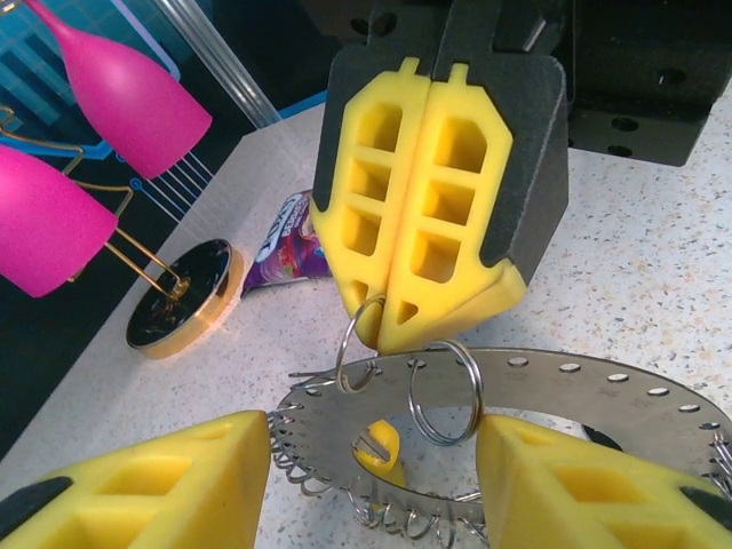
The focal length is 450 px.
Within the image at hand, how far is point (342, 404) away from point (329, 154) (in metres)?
0.067

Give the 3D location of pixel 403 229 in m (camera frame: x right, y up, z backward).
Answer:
(0.008, 0.010, -0.097)

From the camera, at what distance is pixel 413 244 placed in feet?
0.318

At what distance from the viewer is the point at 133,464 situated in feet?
0.231

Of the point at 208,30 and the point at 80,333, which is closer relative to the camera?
the point at 80,333

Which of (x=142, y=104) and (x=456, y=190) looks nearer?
(x=456, y=190)

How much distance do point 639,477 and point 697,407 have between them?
0.149 feet

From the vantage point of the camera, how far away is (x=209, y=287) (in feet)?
1.524

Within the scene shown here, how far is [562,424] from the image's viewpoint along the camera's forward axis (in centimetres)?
21.5

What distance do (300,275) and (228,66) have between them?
0.556m

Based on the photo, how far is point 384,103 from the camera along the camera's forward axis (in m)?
0.096

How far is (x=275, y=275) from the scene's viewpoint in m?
0.415

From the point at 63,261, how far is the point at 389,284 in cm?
29.9

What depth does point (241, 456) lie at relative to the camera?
7.8 centimetres

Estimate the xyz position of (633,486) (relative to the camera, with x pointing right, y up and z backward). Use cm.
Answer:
(3.9, -3.1, -6.4)

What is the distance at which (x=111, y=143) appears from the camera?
0.367 m

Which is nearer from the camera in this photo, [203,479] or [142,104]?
[203,479]
